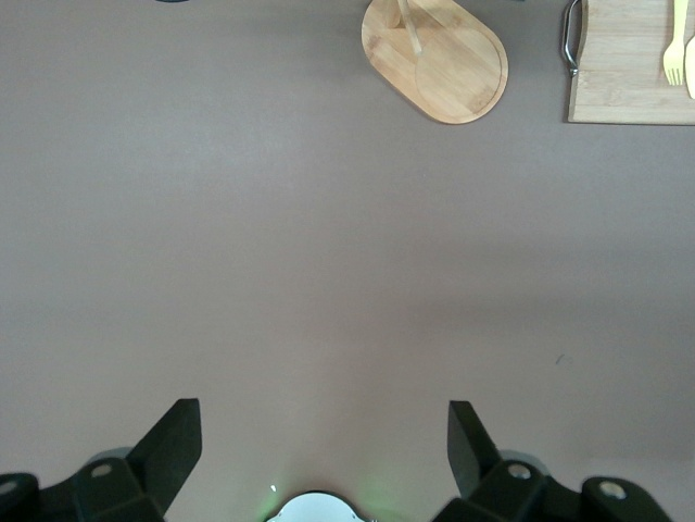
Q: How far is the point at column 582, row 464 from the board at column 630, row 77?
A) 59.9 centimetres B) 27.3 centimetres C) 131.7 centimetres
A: A)
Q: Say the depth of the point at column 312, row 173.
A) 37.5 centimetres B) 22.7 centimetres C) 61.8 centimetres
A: C)
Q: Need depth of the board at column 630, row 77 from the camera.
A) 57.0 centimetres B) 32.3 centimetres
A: A)
